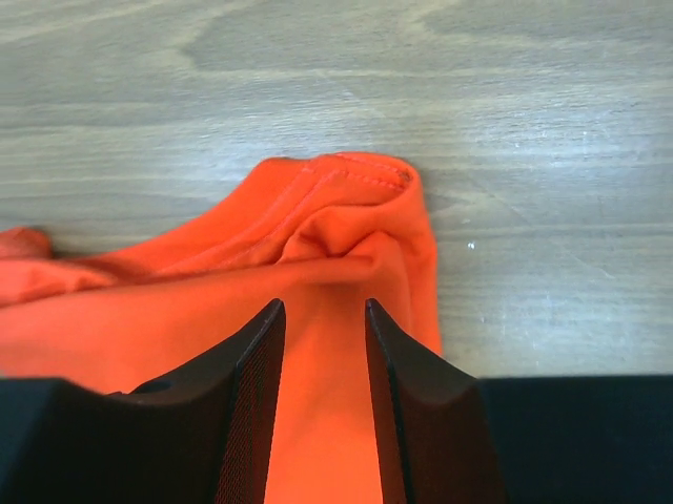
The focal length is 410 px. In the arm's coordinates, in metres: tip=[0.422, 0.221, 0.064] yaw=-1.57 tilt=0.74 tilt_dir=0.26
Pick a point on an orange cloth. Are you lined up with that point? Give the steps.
Orange cloth: pixel (326, 233)
Going straight down, the gripper lands at: (337, 292)
Error right in the picture ≈ -0.006 m
Error up in the picture ≈ 0.023 m
Picture right, in the arm's axes = (cos(yaw), sin(yaw)) = (cos(-1.57), sin(-1.57)) = (0.001, -1.000)
Picture up, in the arm's axes = (-sin(yaw), cos(yaw)) = (1.000, 0.001)
Move = error right × picture right + error up × picture up = -0.006 × (0.001, -1.000) + 0.023 × (1.000, 0.001) = (0.023, 0.006) m
New position = tip + move = (0.422, 0.221) + (0.023, 0.006) = (0.445, 0.227) m
Length of the move = √(0.023² + 0.006²) = 0.024 m
Lined up (within 0.02 m)? 0.024 ≥ 0.02, so no
